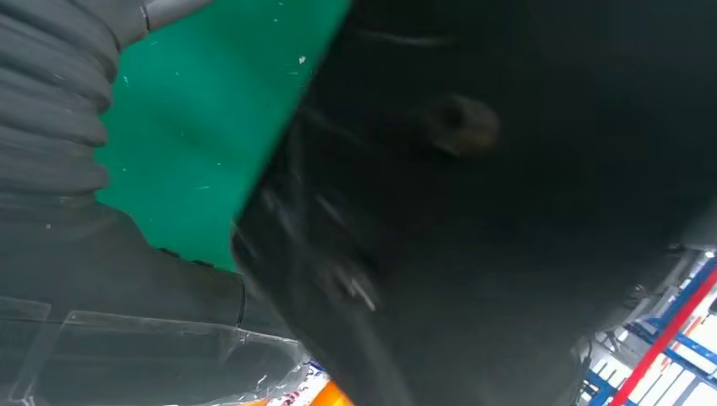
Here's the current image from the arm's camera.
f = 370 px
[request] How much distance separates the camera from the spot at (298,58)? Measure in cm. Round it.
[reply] 23 centimetres
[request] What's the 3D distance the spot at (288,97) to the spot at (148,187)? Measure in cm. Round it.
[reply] 10 centimetres
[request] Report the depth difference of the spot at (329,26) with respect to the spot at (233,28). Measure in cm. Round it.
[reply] 3 centimetres
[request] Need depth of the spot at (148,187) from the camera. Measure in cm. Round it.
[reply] 21 centimetres
